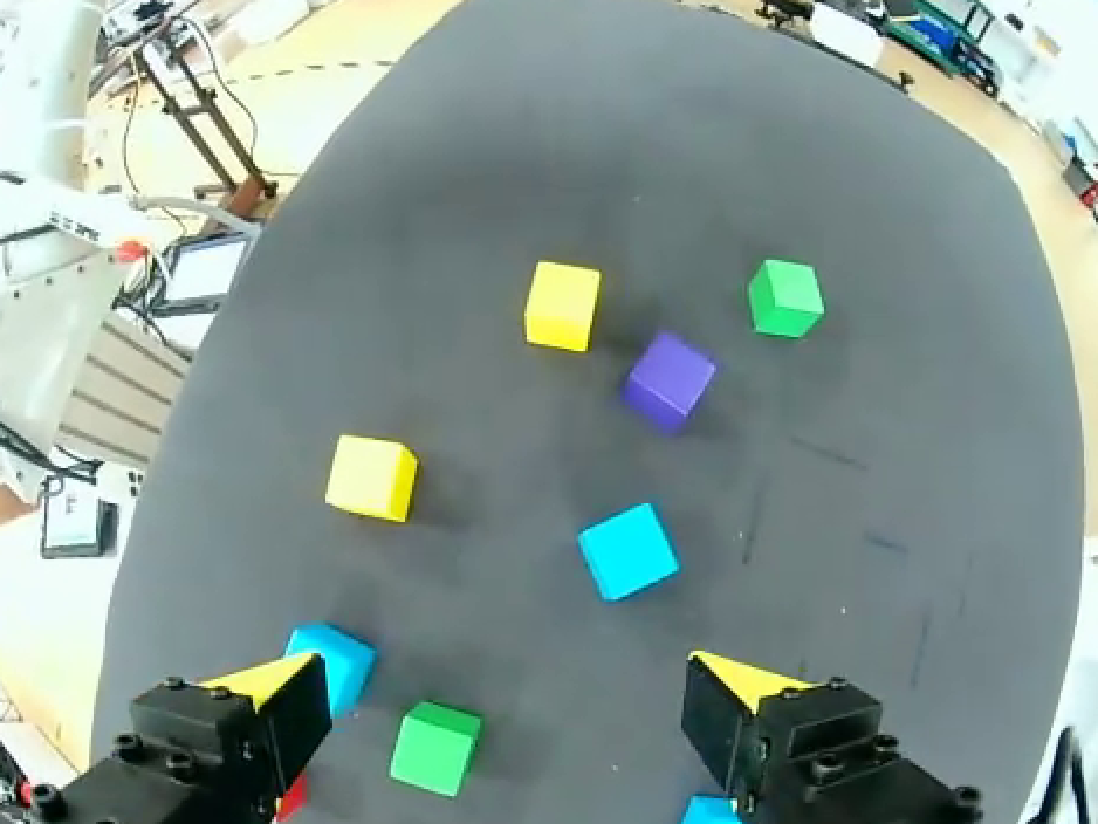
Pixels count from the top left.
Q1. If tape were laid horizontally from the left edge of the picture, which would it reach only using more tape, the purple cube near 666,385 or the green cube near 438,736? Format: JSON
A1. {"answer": "the purple cube"}

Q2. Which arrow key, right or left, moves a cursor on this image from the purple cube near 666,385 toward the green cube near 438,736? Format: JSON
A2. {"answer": "left"}

